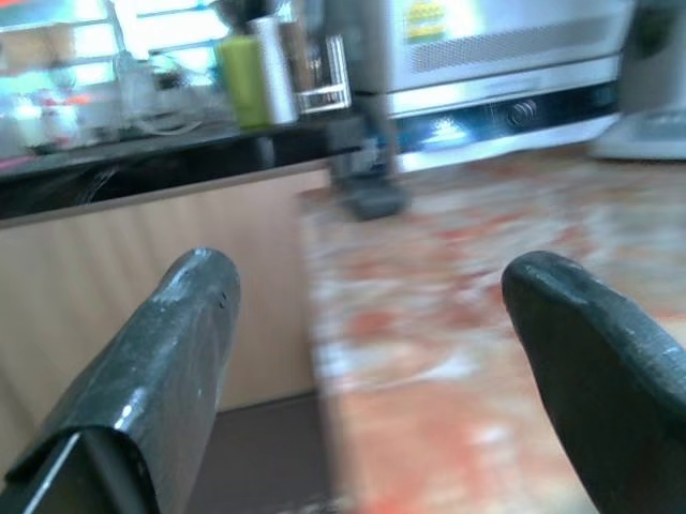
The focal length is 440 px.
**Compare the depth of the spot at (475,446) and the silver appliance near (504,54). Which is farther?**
the silver appliance near (504,54)

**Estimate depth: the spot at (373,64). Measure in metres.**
0.917 m

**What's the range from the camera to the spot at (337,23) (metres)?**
0.962 m

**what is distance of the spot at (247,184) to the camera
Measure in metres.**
0.972 m

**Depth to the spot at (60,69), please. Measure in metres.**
1.198 m

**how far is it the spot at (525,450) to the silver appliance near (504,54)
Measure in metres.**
0.833 m

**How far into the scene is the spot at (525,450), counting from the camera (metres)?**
0.219 m

